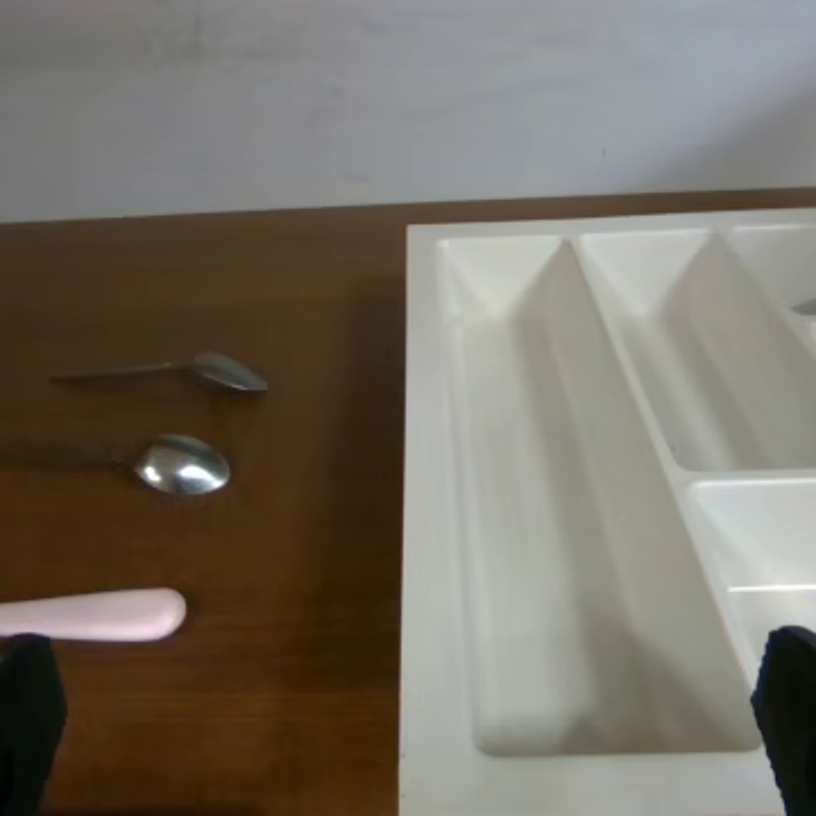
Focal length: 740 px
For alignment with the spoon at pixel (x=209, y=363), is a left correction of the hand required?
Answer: yes
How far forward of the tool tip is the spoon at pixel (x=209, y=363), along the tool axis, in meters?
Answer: approximately 0.296 m
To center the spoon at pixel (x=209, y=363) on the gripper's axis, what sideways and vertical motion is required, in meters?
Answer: left 0.110 m, then down 0.080 m
